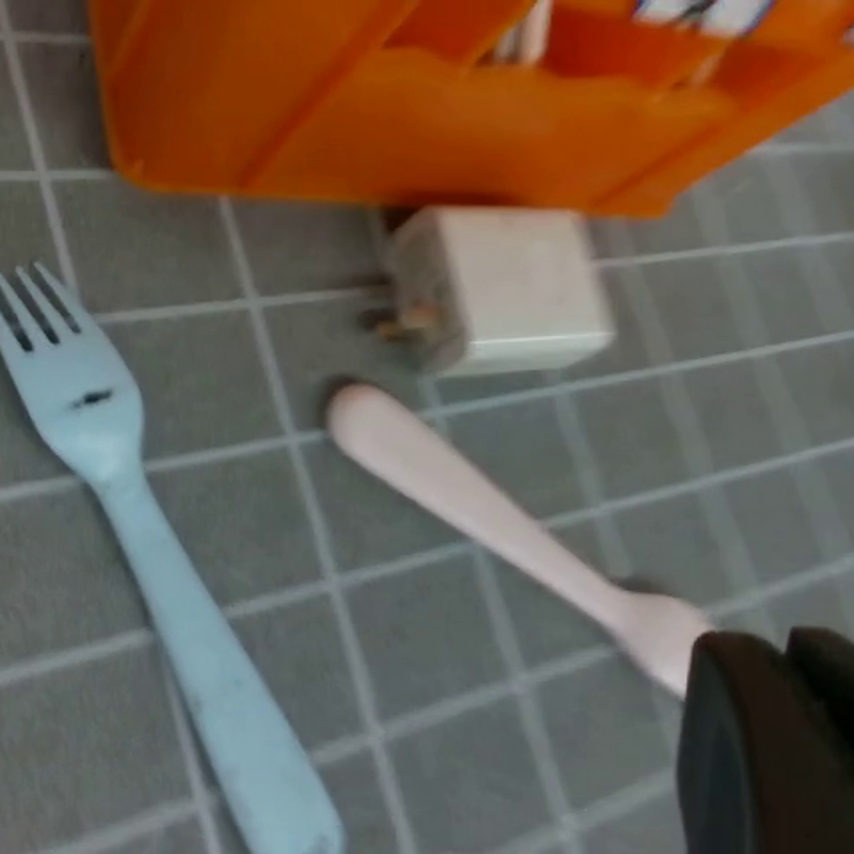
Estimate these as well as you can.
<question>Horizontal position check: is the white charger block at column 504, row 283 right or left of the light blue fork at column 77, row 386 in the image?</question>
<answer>right</answer>
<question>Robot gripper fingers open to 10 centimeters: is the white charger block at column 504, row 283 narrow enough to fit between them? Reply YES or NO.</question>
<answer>YES</answer>
